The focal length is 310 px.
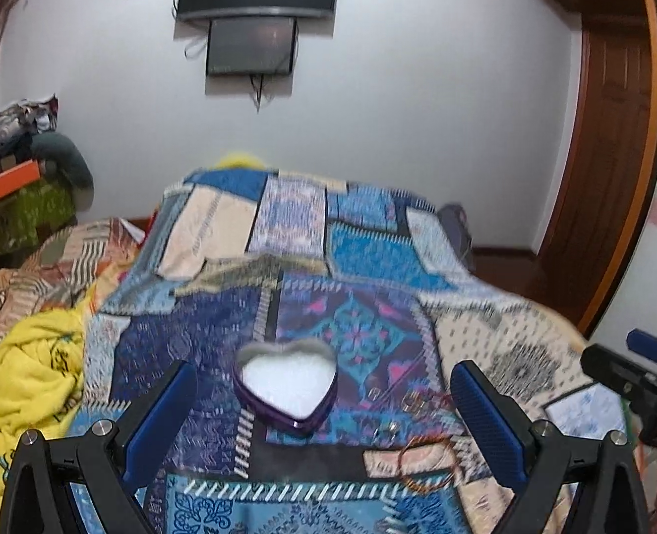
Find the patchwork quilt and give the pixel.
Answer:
(352,265)

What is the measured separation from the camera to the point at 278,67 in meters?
1.142

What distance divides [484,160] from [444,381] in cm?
170.5

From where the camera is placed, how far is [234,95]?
1239mm

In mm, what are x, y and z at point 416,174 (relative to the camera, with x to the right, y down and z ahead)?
(491, -518, 1596)

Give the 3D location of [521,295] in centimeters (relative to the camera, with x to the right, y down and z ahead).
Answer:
(117.7, 16.5, 157.9)

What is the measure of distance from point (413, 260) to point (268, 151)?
3.404 feet

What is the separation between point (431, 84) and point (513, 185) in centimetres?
88.8

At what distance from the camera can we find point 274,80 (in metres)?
1.235

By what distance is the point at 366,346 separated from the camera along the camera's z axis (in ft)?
1.103

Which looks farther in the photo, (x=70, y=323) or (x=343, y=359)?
(x=70, y=323)

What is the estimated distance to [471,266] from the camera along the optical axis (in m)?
1.495

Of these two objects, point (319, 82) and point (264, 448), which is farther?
point (319, 82)

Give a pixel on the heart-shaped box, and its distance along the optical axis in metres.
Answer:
(286, 394), 0.245 metres

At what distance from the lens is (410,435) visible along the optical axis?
0.252m

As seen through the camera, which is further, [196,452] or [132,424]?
[196,452]

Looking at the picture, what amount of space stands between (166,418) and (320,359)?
222 mm

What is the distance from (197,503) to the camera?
0.170m

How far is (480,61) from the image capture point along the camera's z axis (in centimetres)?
126.8
